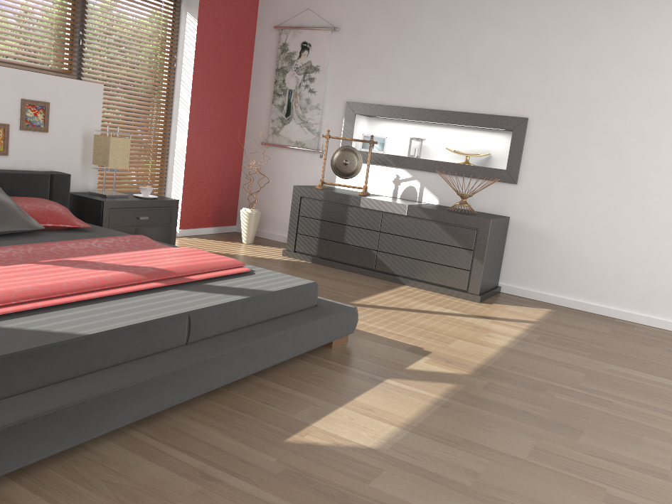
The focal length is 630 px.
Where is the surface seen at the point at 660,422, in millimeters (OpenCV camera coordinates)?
(1384, 728, 2701)

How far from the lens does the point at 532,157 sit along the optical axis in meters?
4.82

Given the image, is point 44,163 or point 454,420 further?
point 44,163

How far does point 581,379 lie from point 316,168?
332 cm

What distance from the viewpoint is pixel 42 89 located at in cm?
414

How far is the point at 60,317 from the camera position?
2101mm

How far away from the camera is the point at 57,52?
4.54 m

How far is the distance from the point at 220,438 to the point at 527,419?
125 cm

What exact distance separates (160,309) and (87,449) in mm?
587

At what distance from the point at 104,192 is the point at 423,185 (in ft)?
8.27

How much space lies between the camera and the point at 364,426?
90.2 inches

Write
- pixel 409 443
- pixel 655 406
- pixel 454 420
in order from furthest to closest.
pixel 655 406, pixel 454 420, pixel 409 443

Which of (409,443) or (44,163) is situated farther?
(44,163)

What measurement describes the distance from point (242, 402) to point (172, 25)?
4077mm

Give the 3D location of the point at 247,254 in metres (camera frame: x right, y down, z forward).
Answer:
(-0.73, 0.02, 5.25)

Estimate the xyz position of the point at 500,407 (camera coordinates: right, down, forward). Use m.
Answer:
(0.68, 0.65, 2.64)

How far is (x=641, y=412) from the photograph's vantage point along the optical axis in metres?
2.79

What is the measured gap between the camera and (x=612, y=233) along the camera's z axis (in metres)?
4.59

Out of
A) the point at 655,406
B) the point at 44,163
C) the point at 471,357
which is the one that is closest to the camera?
the point at 655,406

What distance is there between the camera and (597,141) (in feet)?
15.0

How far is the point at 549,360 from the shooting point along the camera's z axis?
11.1 ft

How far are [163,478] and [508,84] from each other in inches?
160

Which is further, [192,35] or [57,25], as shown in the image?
[192,35]
